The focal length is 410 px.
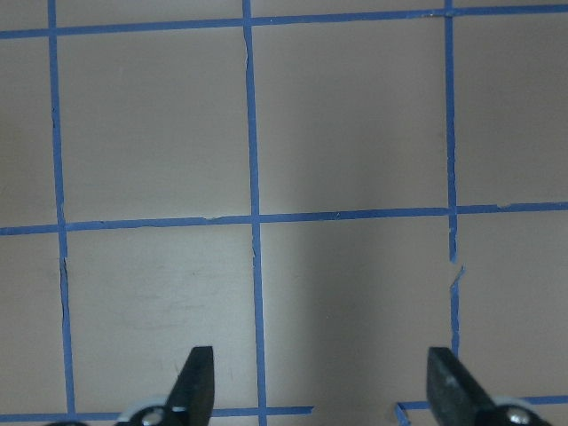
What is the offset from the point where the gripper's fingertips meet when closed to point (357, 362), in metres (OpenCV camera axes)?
(0.075, 0.125, 0.347)

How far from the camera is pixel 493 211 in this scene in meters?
0.499

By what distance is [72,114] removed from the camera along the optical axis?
1.652 feet

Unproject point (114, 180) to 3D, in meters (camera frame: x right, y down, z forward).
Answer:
(-0.210, -0.042, 0.505)

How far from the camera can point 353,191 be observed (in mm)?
501

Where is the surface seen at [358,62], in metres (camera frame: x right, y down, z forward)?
(0.086, -0.183, 0.496)

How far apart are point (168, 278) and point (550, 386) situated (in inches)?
19.30

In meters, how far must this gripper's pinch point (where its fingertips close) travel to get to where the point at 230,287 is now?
0.358

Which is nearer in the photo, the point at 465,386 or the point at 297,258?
the point at 465,386

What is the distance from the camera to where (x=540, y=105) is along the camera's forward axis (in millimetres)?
495

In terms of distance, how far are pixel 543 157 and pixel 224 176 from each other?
1.272ft

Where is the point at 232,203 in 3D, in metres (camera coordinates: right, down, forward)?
(-0.065, -0.014, 0.504)

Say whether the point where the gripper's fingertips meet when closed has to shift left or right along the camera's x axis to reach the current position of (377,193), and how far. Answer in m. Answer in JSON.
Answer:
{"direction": "right", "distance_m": 0.099}

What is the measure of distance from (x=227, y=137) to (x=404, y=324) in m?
0.315

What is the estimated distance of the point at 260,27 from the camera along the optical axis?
0.497m

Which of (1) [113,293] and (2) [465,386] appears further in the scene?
(1) [113,293]

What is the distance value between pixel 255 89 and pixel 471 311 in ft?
1.240

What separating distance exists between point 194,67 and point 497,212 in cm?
40.7

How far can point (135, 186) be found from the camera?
19.89 inches

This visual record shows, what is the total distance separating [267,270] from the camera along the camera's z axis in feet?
1.659

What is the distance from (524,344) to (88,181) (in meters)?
0.571

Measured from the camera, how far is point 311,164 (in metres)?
0.501

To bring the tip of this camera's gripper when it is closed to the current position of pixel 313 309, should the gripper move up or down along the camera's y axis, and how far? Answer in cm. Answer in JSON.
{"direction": "down", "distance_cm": 5.9}

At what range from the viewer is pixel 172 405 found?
0.111 meters
